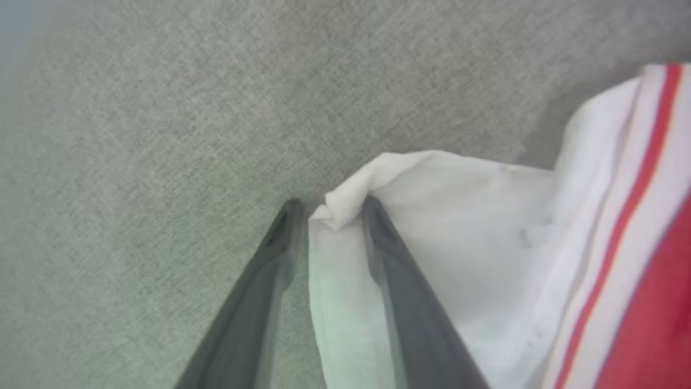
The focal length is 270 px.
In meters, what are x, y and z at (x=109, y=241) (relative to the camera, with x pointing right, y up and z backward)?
(-0.087, -0.021, -0.094)

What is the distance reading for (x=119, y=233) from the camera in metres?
0.093

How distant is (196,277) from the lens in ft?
0.303

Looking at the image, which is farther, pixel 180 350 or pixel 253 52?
pixel 180 350

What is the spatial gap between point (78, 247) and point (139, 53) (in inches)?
3.05

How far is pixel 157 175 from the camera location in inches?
3.44

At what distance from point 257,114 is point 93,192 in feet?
0.229

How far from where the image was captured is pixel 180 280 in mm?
93

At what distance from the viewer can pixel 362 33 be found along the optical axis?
0.073m

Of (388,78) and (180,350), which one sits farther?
(180,350)

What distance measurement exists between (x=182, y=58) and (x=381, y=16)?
0.062 m

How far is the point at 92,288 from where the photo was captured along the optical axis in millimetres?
99

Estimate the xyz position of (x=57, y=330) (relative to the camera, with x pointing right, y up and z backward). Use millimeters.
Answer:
(-126, -64, -106)

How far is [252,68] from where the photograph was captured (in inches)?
3.08

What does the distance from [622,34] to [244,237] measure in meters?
0.129

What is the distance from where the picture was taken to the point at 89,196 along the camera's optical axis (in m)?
0.093

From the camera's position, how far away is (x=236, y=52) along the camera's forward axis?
78 millimetres

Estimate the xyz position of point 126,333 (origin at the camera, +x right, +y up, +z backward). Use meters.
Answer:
(-0.088, -0.059, -0.101)

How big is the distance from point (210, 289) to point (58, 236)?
67 mm

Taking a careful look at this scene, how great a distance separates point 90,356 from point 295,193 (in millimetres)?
120
